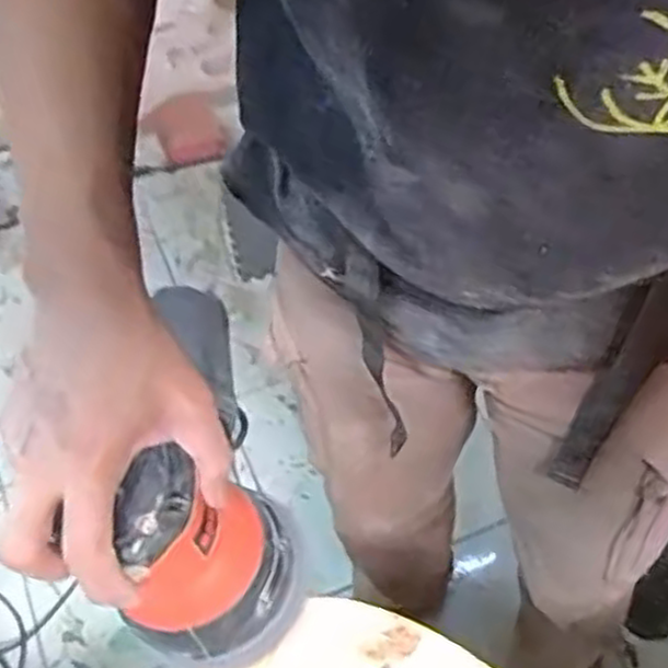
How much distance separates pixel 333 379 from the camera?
2.161 ft

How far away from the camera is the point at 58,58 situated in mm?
402

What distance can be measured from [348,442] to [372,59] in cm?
46.9

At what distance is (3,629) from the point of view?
3.962 ft

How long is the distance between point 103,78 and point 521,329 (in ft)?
0.861

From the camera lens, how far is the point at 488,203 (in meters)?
0.336

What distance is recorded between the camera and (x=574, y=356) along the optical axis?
0.501 meters

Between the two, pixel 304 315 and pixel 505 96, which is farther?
pixel 304 315

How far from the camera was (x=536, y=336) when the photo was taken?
494 millimetres

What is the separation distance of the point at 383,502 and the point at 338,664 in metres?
0.358

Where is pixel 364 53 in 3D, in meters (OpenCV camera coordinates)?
(0.011, -0.098, 0.311)

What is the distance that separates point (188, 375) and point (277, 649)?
7.02 inches

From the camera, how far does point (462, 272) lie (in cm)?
39.4

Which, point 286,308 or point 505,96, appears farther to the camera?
point 286,308

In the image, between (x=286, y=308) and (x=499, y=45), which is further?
(x=286, y=308)

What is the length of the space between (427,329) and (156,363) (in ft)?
0.622

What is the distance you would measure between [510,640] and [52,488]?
3.083ft

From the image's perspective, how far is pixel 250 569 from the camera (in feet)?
1.454

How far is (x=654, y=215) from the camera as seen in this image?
300 mm

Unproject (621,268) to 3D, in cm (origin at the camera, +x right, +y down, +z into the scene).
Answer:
(11.7, -2.5, 33.7)

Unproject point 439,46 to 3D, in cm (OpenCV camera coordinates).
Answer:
(3.5, -9.2, 28.3)
